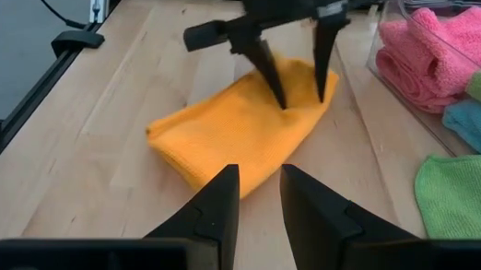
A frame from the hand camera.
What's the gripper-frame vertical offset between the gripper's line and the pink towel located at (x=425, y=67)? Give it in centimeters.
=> 0.6 centimetres up
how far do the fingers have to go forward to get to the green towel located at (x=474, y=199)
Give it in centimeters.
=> 10.4 centimetres
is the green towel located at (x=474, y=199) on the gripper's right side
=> yes
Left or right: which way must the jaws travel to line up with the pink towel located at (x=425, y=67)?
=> right
